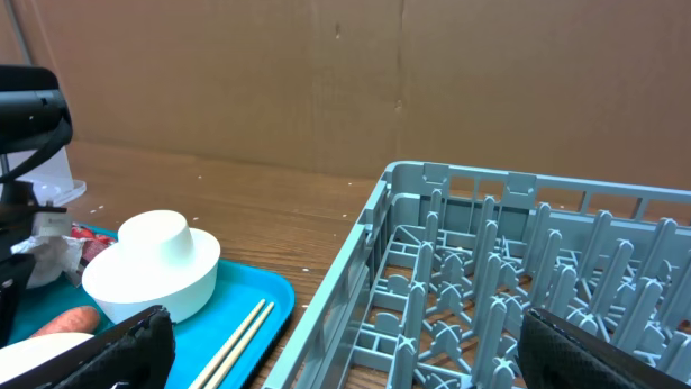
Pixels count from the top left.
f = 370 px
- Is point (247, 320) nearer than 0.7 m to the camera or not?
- Yes
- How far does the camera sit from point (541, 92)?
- Somewhere near 0.509 m.
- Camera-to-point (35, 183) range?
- 0.526 m from the camera.
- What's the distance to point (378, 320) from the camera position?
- Somewhere near 0.323 m.
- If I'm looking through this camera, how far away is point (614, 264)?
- Roughly 0.305 m.
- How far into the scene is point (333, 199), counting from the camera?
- It's about 0.582 m away.
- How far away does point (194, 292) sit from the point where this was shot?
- Maybe 0.335 m.
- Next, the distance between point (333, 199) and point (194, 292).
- roughly 0.286 m
